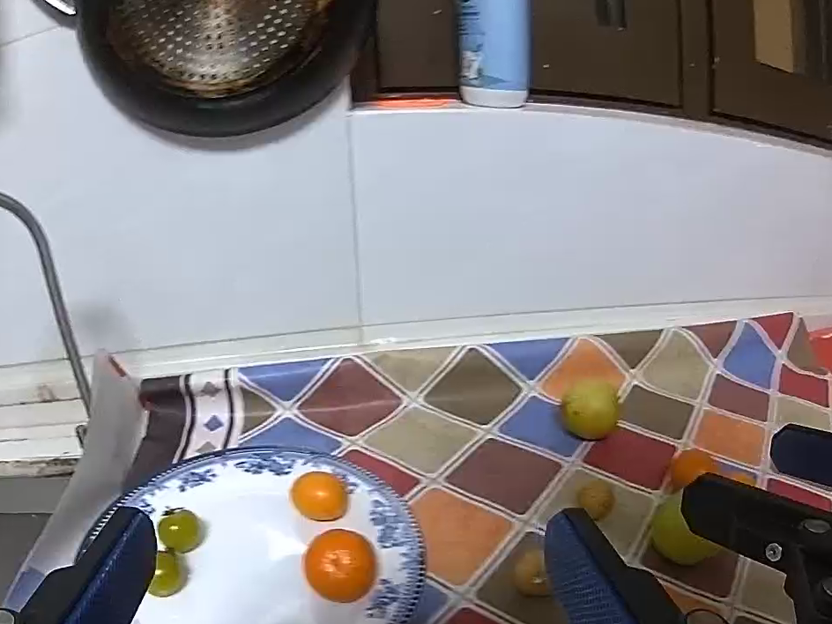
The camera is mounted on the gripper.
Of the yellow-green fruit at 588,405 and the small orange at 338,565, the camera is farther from the yellow-green fruit.
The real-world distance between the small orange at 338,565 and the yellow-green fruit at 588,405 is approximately 23.1 cm.
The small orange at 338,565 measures 3.9 cm across.
